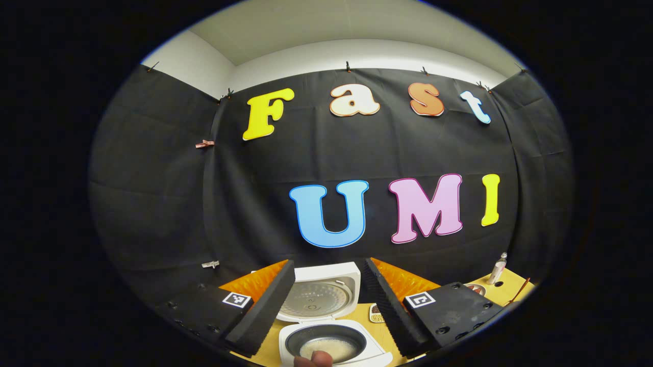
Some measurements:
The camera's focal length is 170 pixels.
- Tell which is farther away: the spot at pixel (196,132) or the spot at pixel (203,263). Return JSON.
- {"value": "spot at pixel (196,132)"}
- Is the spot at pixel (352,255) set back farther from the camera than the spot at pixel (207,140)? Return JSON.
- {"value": false}
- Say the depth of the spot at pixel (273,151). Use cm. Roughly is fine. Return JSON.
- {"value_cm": 72}
